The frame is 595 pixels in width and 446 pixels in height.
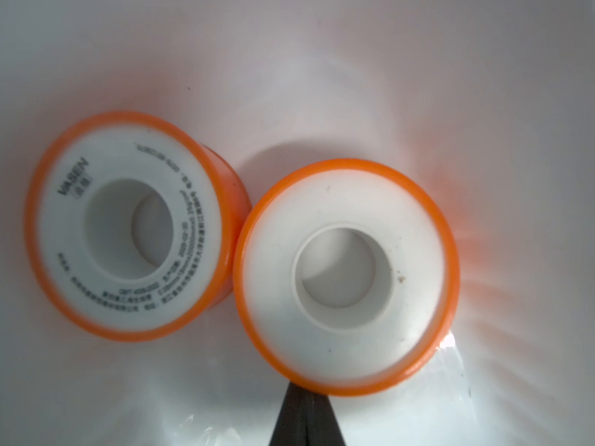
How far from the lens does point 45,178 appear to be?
0.083 meters

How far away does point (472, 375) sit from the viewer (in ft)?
0.320

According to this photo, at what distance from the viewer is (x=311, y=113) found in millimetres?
100

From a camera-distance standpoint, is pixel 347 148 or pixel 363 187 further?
pixel 347 148

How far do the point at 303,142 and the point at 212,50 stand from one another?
49 millimetres

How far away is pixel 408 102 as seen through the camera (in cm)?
9.7

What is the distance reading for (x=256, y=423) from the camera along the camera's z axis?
105 mm

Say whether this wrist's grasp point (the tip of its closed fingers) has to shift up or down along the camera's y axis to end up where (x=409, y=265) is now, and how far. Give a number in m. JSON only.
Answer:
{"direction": "up", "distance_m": 0.043}

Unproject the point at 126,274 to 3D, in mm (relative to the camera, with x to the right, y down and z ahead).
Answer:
(-60, 17, 89)

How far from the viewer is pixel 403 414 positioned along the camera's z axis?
0.329ft

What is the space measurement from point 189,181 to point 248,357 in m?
0.072

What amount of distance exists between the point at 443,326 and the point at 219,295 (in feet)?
0.244

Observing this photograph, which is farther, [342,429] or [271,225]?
[342,429]

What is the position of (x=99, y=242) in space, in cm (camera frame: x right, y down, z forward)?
(-6.8, 0.6, 8.8)

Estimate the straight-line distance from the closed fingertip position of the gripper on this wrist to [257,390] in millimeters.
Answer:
27

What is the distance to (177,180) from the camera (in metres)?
0.080

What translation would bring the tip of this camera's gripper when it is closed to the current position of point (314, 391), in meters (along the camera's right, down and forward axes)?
(0.003, -0.004, -0.013)

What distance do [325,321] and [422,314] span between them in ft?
0.102

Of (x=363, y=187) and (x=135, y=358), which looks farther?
(x=135, y=358)

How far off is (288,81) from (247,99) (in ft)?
0.056

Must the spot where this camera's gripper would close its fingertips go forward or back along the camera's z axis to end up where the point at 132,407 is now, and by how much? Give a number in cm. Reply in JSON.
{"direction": "forward", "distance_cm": 1.8}

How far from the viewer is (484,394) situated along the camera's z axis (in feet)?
0.319

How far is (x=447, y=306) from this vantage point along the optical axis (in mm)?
76

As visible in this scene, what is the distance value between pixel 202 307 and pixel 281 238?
0.033 metres

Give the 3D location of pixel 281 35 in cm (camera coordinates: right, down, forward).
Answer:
(-0.6, -6.7, 10.1)
